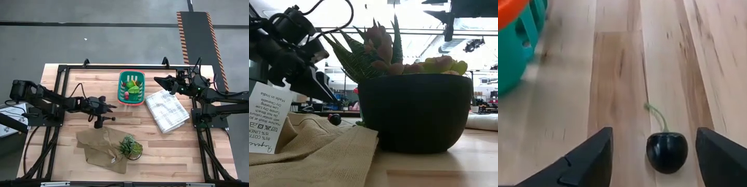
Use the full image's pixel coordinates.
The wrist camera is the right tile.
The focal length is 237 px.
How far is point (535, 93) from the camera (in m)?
0.180
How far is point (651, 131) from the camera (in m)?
0.164
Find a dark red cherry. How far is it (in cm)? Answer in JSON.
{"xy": [666, 152], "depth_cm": 13.7}
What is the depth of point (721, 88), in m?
0.183
